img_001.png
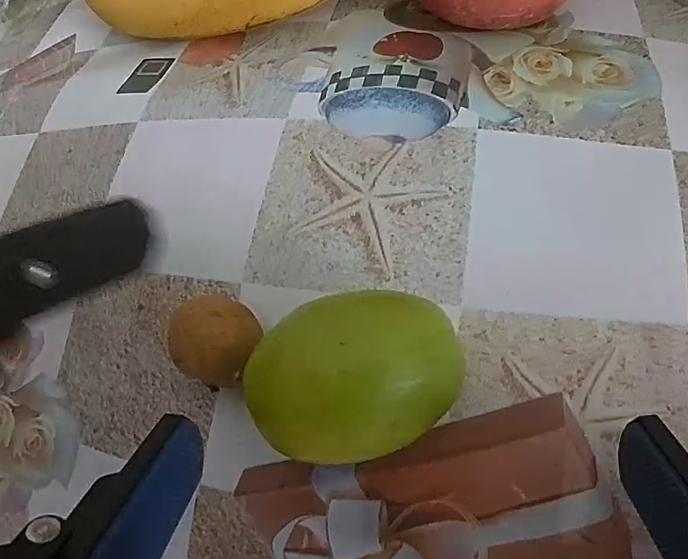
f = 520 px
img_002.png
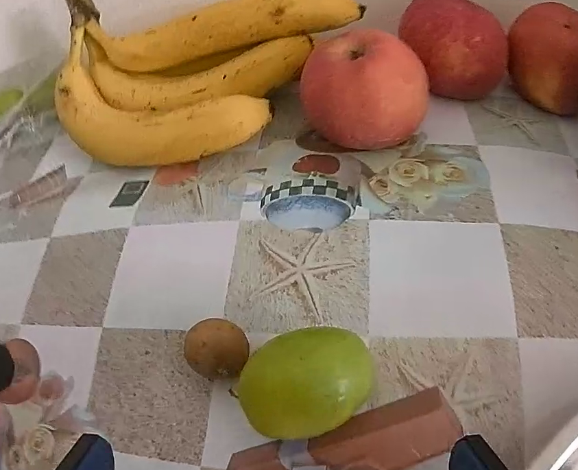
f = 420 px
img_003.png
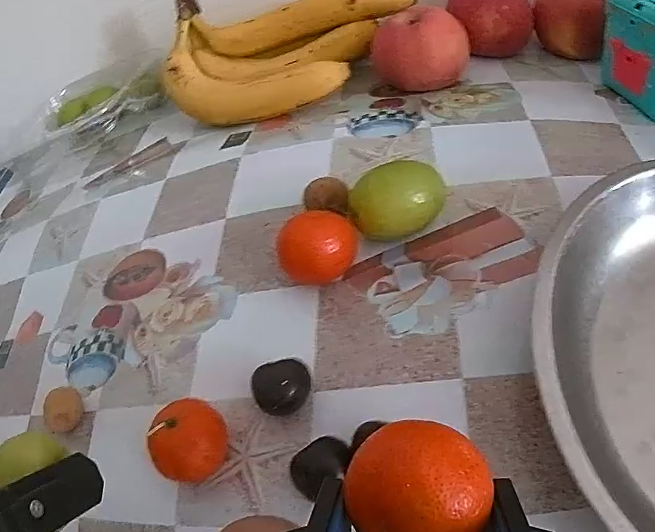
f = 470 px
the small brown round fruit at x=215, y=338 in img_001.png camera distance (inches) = 5
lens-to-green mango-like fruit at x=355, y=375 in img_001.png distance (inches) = 4
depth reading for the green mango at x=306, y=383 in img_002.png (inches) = 5
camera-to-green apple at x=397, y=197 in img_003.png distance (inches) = 9
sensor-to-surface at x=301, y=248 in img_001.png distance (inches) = 6
